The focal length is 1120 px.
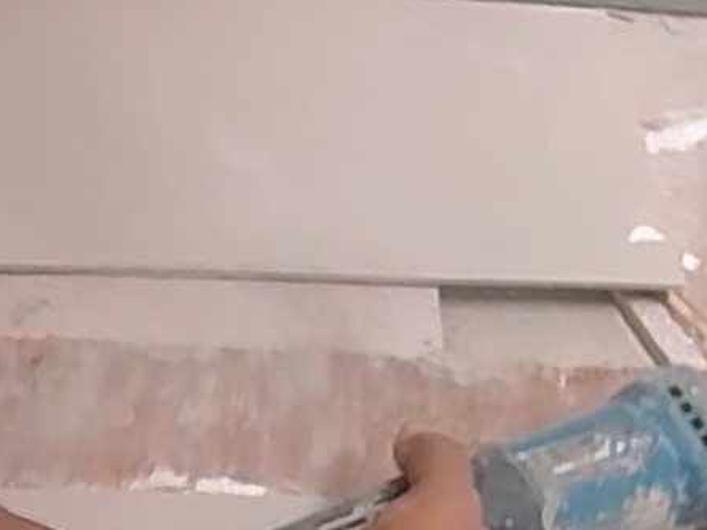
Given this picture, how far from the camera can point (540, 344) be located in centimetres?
64.1

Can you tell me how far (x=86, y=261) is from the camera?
1.986 ft

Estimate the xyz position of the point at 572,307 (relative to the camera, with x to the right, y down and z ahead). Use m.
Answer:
(0.125, 0.026, 0.658)

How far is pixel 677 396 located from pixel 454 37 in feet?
1.199

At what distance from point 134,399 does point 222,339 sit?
0.060 m

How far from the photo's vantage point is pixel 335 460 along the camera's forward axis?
21.25 inches

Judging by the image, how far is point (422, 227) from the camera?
65.3 cm

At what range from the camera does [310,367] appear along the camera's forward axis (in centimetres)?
57.6

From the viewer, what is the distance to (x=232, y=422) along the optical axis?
1.783 ft

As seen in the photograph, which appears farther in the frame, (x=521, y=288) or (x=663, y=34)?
(x=663, y=34)

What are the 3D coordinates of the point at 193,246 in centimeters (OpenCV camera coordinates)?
(-9.0, -1.0, 62.3)

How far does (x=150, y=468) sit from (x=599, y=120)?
0.375 meters

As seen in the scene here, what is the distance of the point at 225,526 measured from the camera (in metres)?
0.507

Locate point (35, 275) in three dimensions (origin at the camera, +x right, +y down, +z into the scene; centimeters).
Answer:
(-17.2, 0.6, 59.5)

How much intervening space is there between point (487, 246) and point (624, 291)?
82 millimetres

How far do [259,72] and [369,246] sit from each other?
150 millimetres

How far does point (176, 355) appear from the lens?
22.47 inches

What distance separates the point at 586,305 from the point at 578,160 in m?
0.100

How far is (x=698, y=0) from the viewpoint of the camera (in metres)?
0.822

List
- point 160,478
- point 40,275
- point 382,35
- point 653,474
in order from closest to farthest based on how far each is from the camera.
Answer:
point 653,474, point 160,478, point 40,275, point 382,35

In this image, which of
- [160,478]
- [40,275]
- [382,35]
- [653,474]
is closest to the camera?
[653,474]

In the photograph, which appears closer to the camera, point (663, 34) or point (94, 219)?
point (94, 219)
